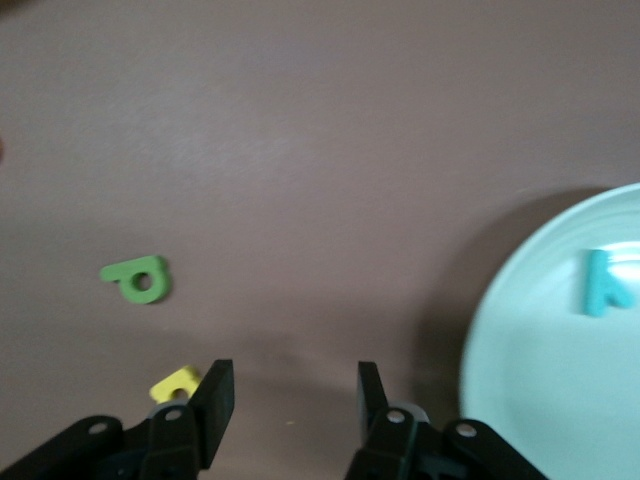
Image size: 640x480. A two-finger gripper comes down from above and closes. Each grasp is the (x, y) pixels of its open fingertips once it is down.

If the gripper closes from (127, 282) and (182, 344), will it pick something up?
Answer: No

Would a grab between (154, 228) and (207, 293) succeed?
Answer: No

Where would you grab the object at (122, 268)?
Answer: [[130, 239], [149, 322]]

